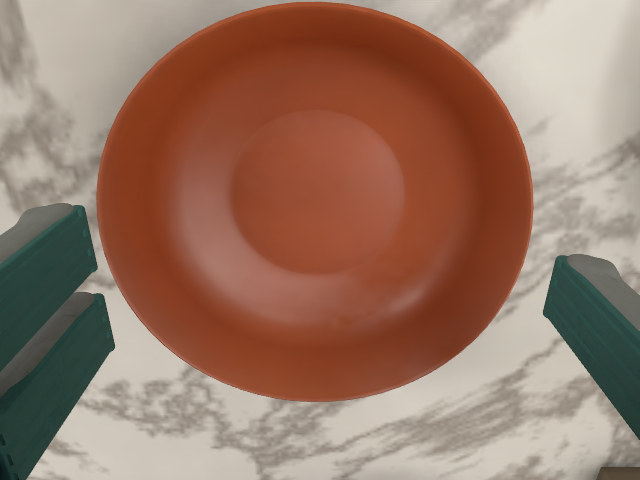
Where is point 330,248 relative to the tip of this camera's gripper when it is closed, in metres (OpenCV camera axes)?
(0.004, -0.007, 0.128)

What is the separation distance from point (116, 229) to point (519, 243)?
172 mm

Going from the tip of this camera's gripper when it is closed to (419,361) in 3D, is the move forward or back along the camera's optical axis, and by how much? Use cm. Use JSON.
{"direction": "forward", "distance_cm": 10.7}

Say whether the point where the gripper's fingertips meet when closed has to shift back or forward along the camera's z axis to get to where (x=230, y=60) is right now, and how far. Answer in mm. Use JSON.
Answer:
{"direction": "forward", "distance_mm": 68}

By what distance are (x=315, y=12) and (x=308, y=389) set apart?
0.172 m

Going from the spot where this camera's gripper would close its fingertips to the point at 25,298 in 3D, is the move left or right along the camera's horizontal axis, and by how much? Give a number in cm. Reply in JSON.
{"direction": "left", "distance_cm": 6.1}

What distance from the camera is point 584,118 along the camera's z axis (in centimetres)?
23.6

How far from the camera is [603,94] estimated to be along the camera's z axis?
9.09 inches

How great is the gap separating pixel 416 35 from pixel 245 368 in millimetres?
171

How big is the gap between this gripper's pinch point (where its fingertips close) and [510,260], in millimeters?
114

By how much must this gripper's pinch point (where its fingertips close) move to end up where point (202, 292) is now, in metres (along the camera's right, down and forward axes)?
(-0.062, 0.016, 0.121)

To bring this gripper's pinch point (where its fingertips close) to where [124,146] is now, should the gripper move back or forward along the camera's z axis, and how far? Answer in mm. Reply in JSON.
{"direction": "forward", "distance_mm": 63}

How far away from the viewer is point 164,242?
0.784 feet

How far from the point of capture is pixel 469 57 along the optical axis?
0.736 feet

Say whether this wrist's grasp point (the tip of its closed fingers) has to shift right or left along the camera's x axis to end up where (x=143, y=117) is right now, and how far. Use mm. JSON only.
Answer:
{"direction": "left", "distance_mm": 71}

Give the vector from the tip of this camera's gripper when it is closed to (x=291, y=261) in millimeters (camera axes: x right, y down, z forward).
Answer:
(-17, 0, 131)

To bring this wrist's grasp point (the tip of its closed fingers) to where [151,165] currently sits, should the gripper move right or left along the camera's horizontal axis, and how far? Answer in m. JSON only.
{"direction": "left", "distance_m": 0.077}

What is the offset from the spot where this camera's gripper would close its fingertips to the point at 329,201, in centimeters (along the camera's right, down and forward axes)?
(0.4, -3.1, 11.6)

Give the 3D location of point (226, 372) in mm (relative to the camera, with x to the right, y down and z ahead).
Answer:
(-46, 65, 240)

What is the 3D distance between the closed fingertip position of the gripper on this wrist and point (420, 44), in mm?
99
